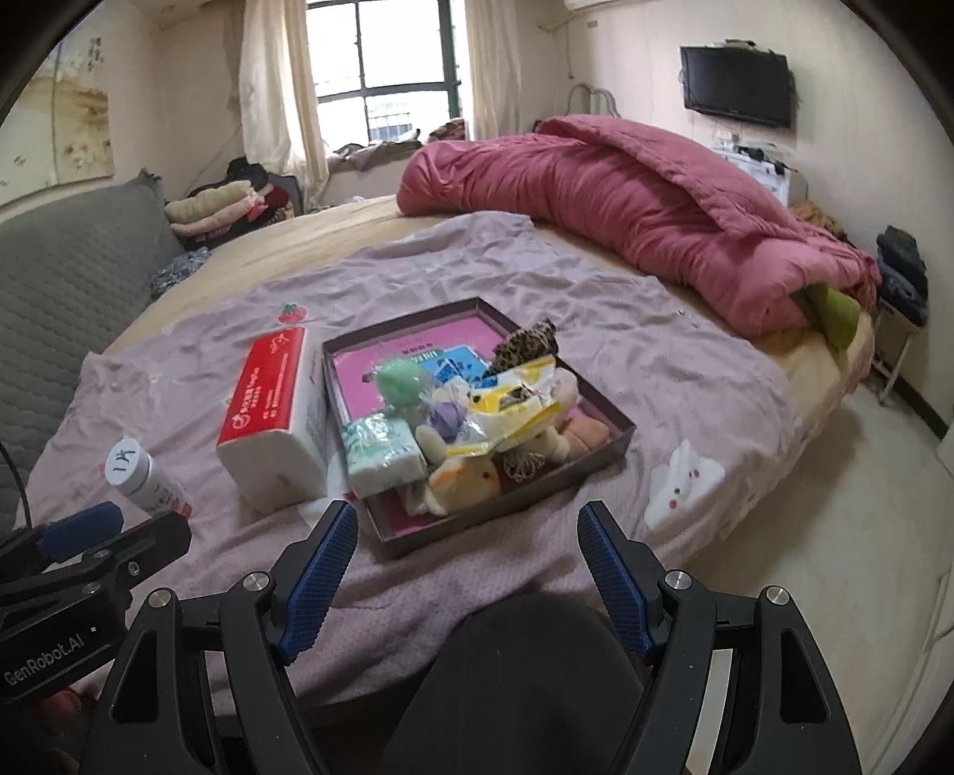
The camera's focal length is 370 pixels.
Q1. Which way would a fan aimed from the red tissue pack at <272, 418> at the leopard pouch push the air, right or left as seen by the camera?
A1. Right

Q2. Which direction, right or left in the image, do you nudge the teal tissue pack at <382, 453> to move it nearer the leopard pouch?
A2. Right

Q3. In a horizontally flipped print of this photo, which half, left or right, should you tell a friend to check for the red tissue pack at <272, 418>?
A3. Right

